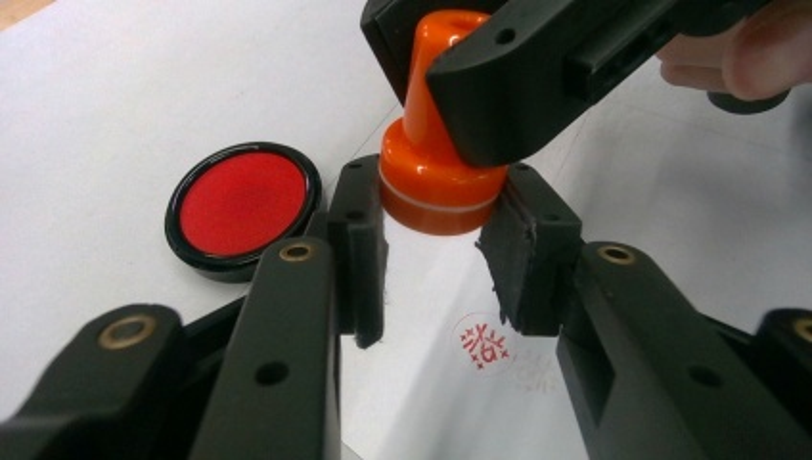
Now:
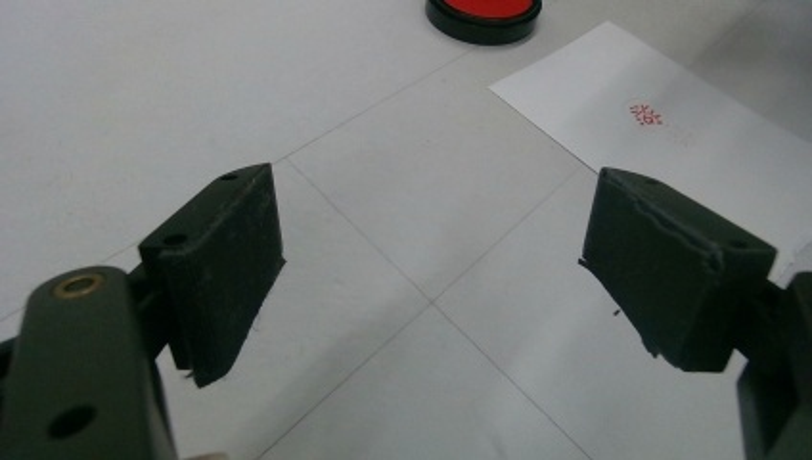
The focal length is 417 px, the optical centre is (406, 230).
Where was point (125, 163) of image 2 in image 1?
out of view
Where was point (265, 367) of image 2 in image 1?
out of view
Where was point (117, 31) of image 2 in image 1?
out of view
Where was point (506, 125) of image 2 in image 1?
hidden
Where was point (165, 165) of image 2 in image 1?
out of view
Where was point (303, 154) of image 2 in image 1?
out of view
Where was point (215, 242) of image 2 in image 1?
on the gripper
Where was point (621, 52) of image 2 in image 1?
hidden
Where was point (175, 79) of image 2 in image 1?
out of view
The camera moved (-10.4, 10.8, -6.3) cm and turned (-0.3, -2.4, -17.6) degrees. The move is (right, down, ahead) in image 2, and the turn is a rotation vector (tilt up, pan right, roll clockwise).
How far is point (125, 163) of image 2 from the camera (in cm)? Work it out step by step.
In image 1: out of view, so can't triangulate
Depth ≈ 17.7 cm
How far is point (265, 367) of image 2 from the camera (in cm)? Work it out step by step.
In image 1: out of view, so can't triangulate
Depth ≈ 13.6 cm
